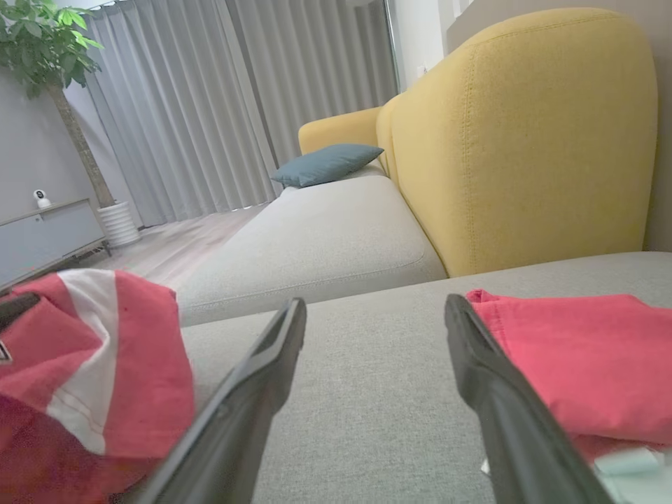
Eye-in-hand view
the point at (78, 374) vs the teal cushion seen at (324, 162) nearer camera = the point at (78, 374)
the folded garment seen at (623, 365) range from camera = 17.8 centimetres
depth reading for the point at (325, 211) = 98.7 centimetres
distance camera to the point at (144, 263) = 252.1 centimetres
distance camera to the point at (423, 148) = 74.2 centimetres
